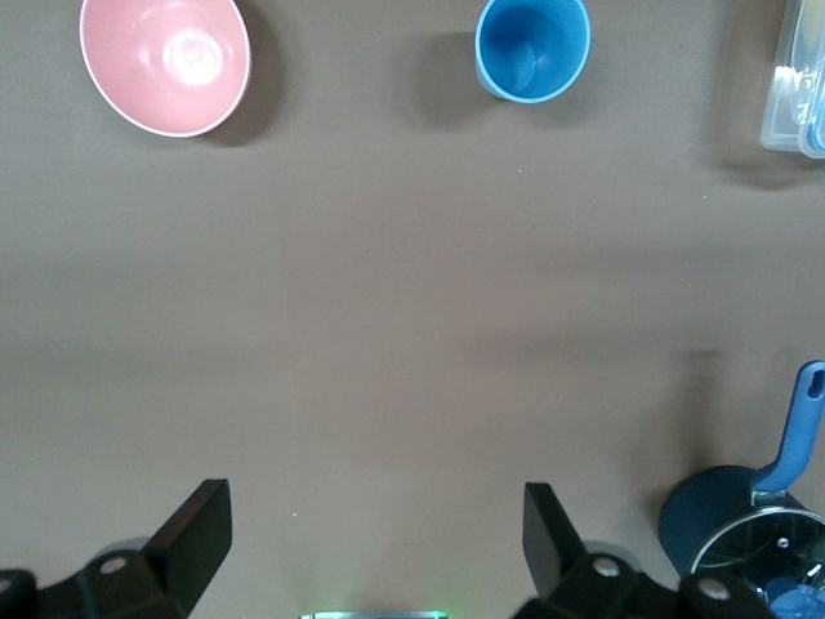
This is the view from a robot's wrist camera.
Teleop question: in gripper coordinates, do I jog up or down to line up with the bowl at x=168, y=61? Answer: up
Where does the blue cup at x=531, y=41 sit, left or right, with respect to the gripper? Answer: right
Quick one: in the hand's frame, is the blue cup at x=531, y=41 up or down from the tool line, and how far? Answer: 26.6 cm up
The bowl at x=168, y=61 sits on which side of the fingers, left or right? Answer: left
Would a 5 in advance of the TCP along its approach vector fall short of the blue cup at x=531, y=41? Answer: yes
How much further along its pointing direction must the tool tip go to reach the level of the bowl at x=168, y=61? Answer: approx. 31.0 cm
